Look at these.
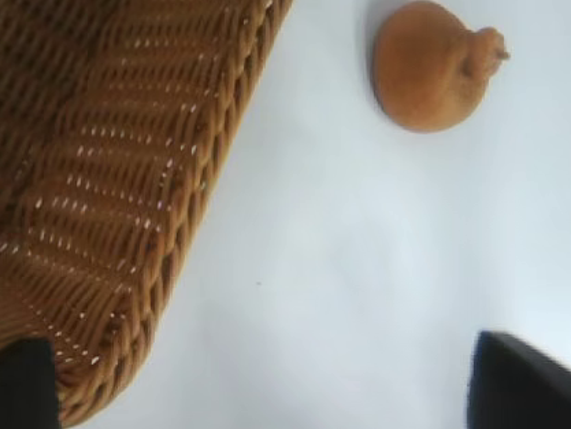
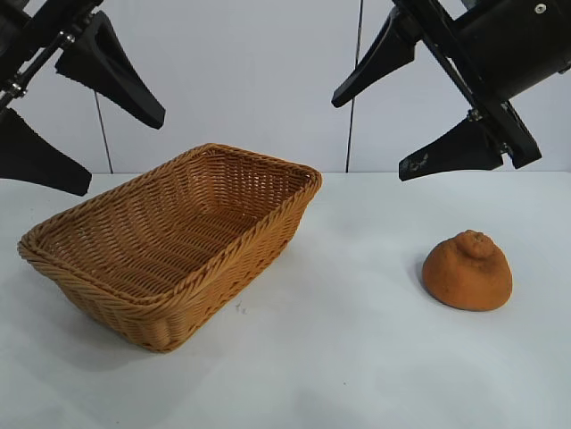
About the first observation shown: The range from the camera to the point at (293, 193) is 0.424 m.
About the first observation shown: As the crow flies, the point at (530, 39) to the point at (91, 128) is 0.446 m.
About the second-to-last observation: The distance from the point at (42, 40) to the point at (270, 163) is 0.155 m.
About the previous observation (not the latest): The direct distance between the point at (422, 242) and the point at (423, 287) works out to 0.033 m.
